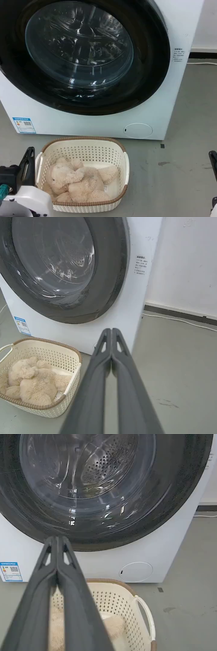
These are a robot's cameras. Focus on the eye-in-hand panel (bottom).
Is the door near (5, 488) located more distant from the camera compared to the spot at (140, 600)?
No
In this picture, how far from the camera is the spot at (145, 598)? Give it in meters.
0.712 meters
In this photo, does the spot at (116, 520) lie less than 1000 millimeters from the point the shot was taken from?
Yes
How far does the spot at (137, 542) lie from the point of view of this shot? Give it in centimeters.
58.5 centimeters
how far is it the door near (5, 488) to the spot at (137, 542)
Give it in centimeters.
40.8 centimeters
